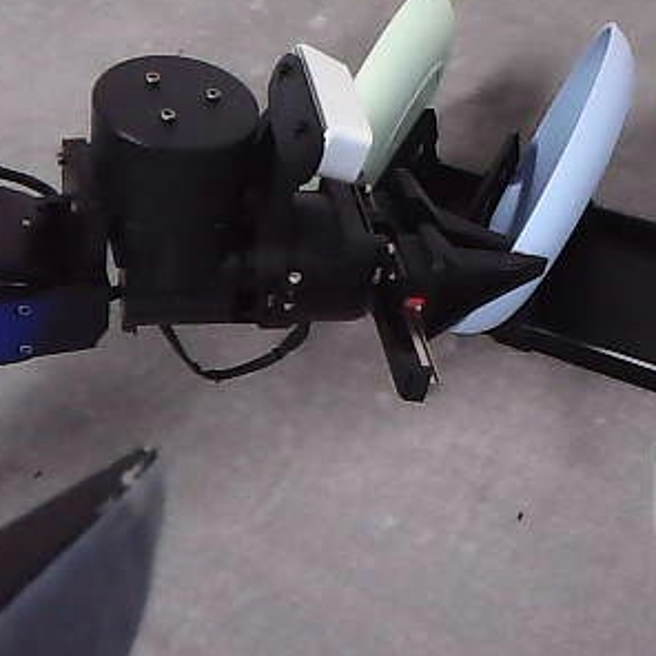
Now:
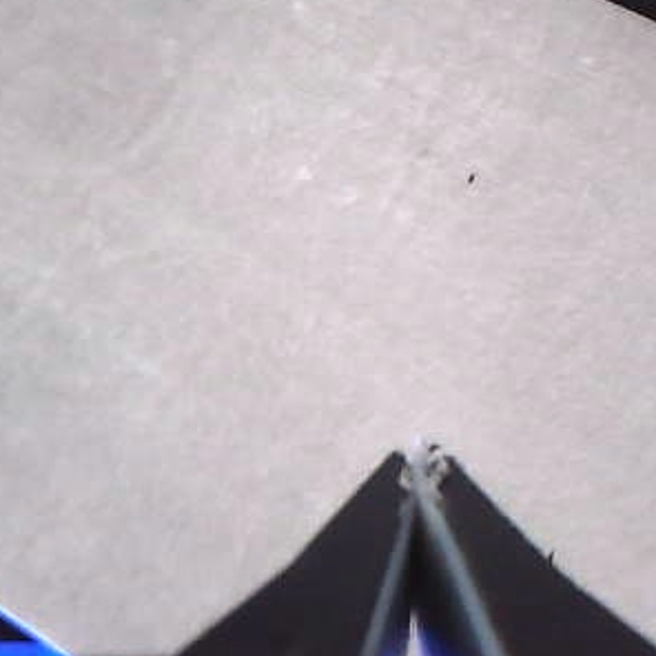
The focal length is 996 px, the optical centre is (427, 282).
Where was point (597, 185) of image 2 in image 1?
[619, 515]
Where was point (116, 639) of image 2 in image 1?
out of view
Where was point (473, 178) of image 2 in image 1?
[521, 515]
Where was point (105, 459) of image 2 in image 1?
out of view
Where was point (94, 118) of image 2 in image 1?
[231, 490]
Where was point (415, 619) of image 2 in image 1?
on the gripper
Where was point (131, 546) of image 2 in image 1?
out of view
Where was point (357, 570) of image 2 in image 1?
on the gripper
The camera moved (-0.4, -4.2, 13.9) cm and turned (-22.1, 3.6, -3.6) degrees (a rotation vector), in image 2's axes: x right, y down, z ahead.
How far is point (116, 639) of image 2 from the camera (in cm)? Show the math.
In image 1: out of view, so can't triangulate
Estimated depth ≈ 40.3 cm
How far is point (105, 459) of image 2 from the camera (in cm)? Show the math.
In image 1: out of view, so can't triangulate
Estimated depth ≈ 42.1 cm
